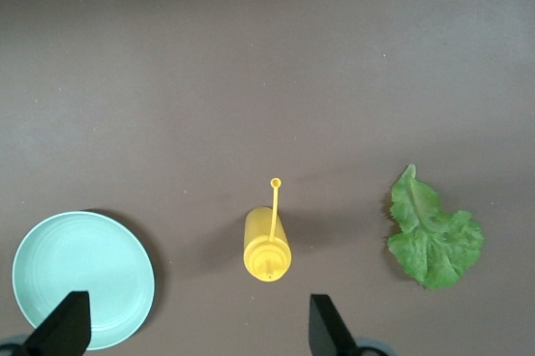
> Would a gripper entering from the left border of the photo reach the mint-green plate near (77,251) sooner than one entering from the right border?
yes
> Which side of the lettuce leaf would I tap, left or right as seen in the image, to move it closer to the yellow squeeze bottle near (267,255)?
right
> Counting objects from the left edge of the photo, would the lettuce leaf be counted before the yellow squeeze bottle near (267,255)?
no
